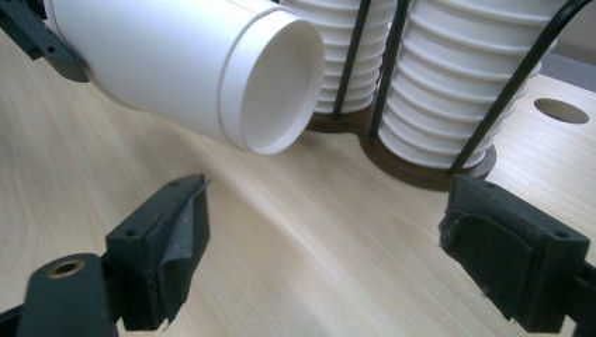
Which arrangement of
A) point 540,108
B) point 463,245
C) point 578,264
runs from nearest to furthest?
point 578,264, point 463,245, point 540,108

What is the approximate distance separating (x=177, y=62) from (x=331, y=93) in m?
0.148

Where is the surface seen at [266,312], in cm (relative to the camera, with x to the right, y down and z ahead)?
(-1.5, 7.1, 14.9)

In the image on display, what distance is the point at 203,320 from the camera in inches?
5.70

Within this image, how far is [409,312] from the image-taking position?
0.153 metres

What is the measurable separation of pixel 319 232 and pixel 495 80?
130 millimetres

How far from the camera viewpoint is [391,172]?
0.738 feet

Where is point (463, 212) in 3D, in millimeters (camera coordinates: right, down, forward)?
(46, 12, 84)

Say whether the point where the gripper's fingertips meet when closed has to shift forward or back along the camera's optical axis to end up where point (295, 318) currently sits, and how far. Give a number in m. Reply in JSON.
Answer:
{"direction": "forward", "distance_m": 0.036}

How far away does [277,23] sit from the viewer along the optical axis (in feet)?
0.359

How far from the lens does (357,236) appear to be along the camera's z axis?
0.186m

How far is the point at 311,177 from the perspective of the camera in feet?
0.724

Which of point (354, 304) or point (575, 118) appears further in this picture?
point (575, 118)

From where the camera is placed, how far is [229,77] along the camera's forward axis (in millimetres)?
109

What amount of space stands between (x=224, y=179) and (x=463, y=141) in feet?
0.530

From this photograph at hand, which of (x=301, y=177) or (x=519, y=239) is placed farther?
(x=301, y=177)

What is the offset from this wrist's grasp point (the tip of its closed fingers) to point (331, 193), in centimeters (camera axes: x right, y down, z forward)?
(1.4, 1.0, 9.9)

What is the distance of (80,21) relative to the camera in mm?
131

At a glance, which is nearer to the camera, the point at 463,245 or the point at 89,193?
the point at 463,245

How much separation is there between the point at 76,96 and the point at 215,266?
227 mm

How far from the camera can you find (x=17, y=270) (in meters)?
0.157

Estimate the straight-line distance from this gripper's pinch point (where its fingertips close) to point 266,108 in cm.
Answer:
3.9

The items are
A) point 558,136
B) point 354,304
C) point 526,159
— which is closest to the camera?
point 354,304

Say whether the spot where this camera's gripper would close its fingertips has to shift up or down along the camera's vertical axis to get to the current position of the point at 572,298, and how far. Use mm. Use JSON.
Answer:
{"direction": "down", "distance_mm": 19}

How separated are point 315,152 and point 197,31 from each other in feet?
0.474

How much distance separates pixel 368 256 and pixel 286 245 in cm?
4.8

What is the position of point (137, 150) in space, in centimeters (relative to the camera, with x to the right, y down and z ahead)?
(-12.1, -1.3, 23.0)
